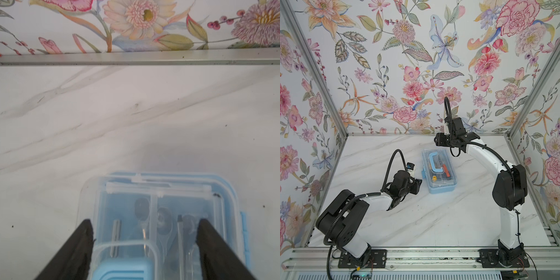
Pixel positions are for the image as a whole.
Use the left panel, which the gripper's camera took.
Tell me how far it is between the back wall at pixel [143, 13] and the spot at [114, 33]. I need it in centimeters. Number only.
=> 8.3
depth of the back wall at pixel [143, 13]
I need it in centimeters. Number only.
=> 29.0
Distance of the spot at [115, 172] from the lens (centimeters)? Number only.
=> 31.6
